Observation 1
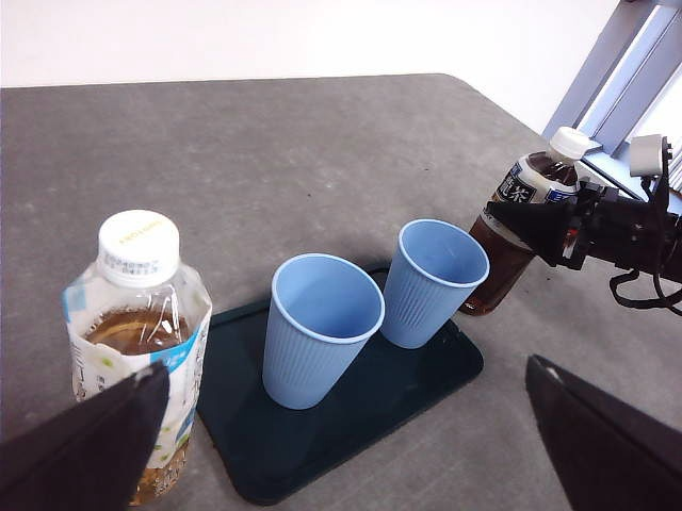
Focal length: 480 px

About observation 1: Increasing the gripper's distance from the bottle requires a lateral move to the right.
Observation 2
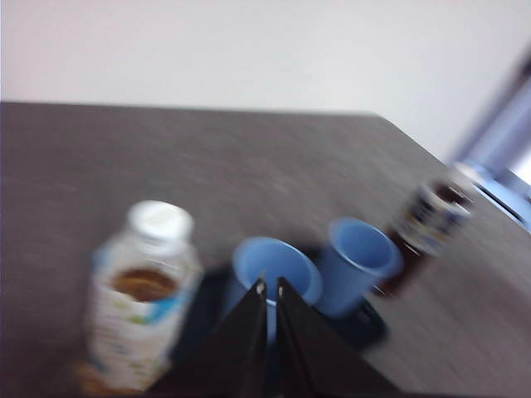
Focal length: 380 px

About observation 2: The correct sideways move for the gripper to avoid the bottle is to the left.
